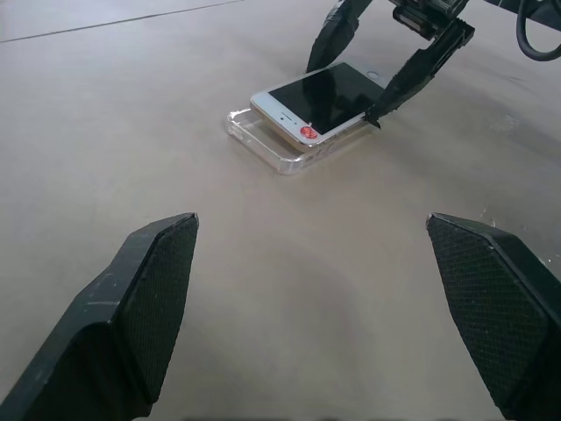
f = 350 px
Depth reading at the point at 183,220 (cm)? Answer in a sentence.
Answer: It's about 9.0 centimeters away.
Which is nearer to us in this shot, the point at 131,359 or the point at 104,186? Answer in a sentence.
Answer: The point at 131,359 is in front.
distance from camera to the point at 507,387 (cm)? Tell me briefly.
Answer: Roughly 6.5 centimeters.
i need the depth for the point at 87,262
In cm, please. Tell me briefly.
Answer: Around 13.4 centimeters.
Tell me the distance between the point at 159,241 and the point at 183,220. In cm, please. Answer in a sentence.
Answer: They're about 1.7 centimeters apart.
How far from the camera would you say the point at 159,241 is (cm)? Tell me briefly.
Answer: About 7.3 centimeters from the camera.
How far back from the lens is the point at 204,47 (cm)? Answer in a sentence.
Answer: Its depth is about 27.5 centimeters.
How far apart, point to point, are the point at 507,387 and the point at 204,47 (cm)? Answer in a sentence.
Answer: My estimate is 28.6 centimeters.
